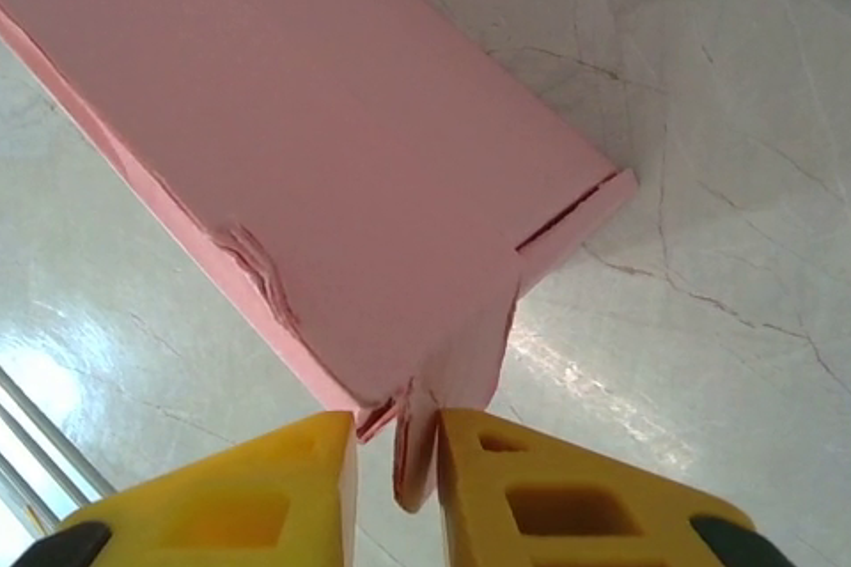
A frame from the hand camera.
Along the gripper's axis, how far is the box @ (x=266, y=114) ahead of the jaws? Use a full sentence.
Along the gripper's pointing direction, the box @ (x=266, y=114) lies ahead of the fingertips by 2.4 cm.
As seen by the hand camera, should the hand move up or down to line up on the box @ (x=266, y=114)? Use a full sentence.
To face the box @ (x=266, y=114) head-on, the arm should shift in its camera frame up.
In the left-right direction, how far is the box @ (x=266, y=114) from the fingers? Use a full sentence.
Lining my fingers up with the box @ (x=266, y=114) takes a sideways move of 1.8 cm to the left.
